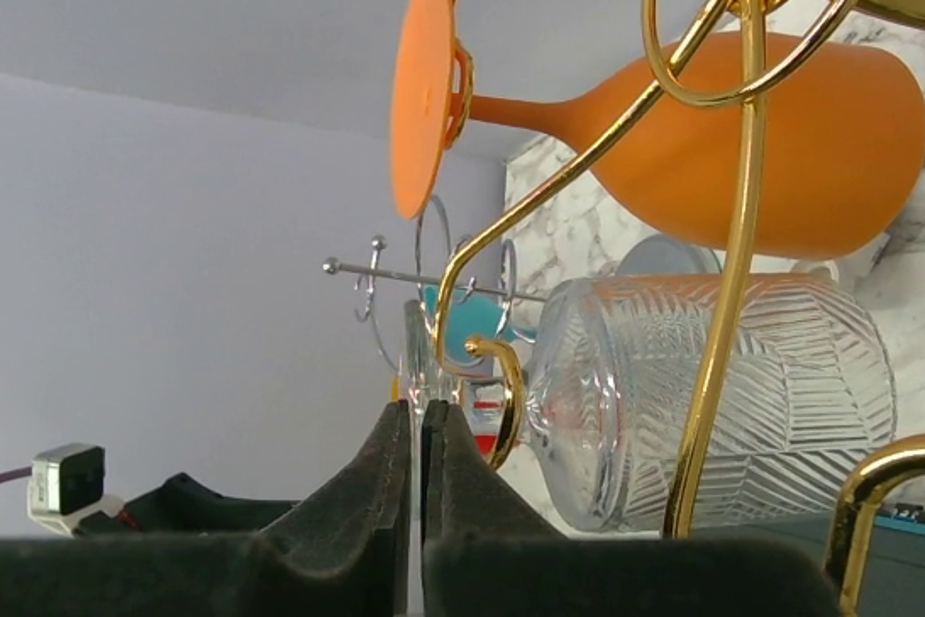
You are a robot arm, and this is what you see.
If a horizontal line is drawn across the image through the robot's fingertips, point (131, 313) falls above it.
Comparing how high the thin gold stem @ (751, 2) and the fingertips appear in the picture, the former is higher.
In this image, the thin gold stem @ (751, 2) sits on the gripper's right.
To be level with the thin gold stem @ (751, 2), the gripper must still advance 31 millimetres.
